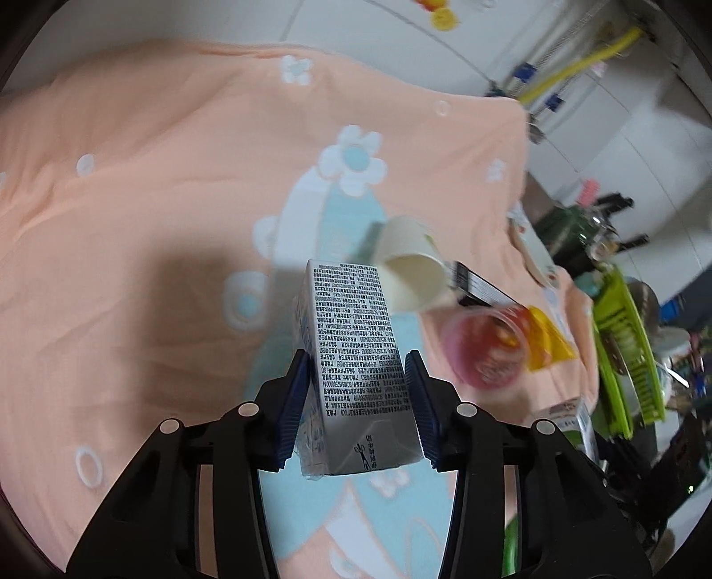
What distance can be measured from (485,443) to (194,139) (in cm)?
29.0

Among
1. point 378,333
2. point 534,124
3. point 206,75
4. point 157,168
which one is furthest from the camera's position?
point 534,124

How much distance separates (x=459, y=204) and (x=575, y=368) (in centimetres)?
39.4

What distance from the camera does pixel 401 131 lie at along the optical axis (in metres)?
0.32

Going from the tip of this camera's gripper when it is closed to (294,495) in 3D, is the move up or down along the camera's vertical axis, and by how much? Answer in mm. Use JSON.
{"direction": "down", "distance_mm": 102}

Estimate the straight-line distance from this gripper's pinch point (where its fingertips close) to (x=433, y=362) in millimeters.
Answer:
145

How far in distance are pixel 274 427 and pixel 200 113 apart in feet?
0.83

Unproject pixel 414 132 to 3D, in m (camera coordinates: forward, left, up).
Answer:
(0.332, -0.078, 0.215)

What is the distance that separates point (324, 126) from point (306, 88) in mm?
53

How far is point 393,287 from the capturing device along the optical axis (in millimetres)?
250

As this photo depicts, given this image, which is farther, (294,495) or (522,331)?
(522,331)

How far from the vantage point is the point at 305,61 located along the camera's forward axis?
0.20 meters

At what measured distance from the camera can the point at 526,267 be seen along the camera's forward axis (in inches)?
18.50

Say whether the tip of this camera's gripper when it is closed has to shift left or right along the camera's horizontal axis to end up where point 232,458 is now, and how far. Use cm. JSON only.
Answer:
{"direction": "left", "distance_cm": 3.2}

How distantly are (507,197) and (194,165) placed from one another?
484 mm

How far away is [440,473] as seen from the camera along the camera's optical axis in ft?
0.63

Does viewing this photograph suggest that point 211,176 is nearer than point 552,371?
Yes

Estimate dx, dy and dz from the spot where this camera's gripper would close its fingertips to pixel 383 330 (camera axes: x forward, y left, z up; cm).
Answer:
(-0.4, -1.2, 1.5)

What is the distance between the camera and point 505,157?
38.0 cm

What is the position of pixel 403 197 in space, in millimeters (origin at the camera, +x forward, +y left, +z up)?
(367, -63, 126)

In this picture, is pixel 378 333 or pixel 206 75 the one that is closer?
pixel 378 333

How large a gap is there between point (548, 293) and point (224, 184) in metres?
0.62

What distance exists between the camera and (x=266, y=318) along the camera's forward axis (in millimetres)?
199

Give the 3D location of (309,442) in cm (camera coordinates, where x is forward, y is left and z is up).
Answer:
(10.8, 2.2, -6.9)

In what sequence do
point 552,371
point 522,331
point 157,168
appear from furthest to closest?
point 552,371, point 522,331, point 157,168

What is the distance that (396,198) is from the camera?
362 mm

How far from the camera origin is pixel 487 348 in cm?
23.8
